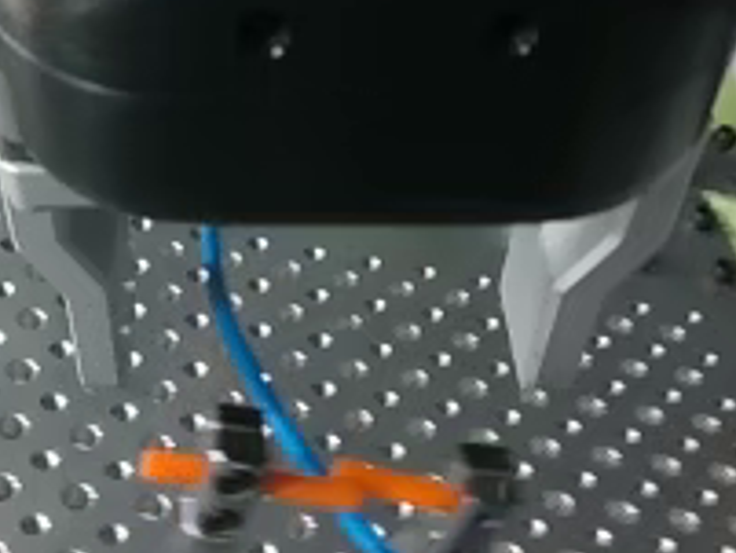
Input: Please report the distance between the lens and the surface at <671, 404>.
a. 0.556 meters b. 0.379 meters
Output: b
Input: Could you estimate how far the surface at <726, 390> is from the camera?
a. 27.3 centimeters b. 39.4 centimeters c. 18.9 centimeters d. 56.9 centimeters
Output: b
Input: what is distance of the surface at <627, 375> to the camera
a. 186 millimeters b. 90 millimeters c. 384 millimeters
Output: c
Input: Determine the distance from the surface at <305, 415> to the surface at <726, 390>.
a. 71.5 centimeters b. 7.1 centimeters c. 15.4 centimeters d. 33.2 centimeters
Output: c
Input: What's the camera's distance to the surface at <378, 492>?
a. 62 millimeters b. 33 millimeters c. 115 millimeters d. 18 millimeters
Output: c
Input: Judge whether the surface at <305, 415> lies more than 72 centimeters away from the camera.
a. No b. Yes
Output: a
